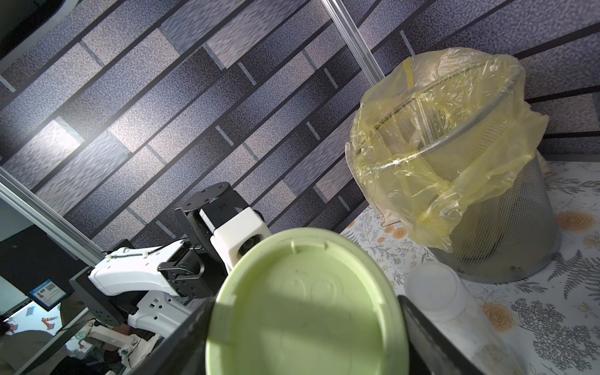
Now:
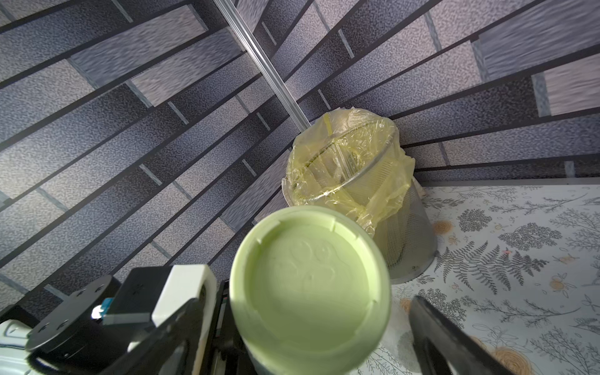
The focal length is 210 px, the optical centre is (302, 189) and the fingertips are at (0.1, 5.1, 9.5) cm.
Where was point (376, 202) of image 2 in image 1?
[470, 177]
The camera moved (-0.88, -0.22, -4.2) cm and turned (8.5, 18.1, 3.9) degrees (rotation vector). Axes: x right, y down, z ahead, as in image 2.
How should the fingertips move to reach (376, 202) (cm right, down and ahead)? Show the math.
Same point in image 1: (470, 177)
Lens distortion: small
Without the rotation = (470, 177) rotated by (-8.5, -18.1, -3.9) degrees = (381, 200)
Parallax in x = 381 - 376 = 5 px, too small to triangulate
Estimated depth ≈ 32.4 cm
Right of the camera = (x - centre x) × depth / focal length = (376 - 302) × 32.4 / 210 = 11.4 cm
Down from the camera = (y - centre y) × depth / focal length = (202 - 189) × 32.4 / 210 = 2.0 cm
From the fingertips = (right, down, depth) - fingertips = (11.4, 2.0, 32.4) - (0.1, 5.1, 9.5) = (11.3, -3.1, 22.9) cm
Is that point where the fingertips would close? no
